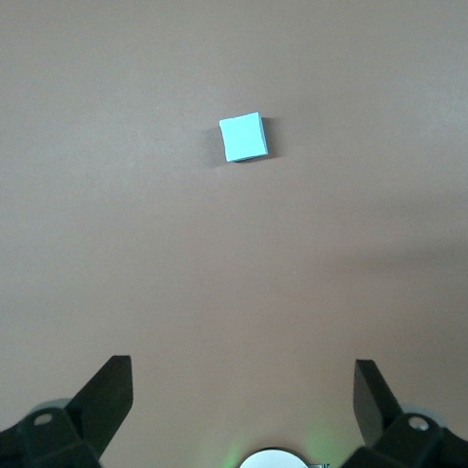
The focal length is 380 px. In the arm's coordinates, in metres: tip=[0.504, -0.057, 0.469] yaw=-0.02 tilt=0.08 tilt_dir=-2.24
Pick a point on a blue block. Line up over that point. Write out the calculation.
Blue block: at (243, 136)
Where the gripper would land: (275, 232)
Offset right in the image ≈ -0.043 m
Offset up in the image ≈ 0.147 m
Image right, in the arm's axes = (cos(yaw), sin(yaw)) = (cos(-0.02), sin(-0.02)) = (1.000, -0.020)
Image up, in the arm's axes = (-sin(yaw), cos(yaw)) = (0.020, 1.000)
Move = offset right × image right + offset up × image up = -0.043 × (1.000, -0.020) + 0.147 × (0.020, 1.000) = (-0.040, 0.148) m
Target = tip + move = (0.504, -0.057) + (-0.040, 0.148) = (0.464, 0.091) m
Distance to move = √((-0.040)² + 0.148²) = 0.153 m
Already lined up (within 0.02 m)? 0.153 ≥ 0.02, so no
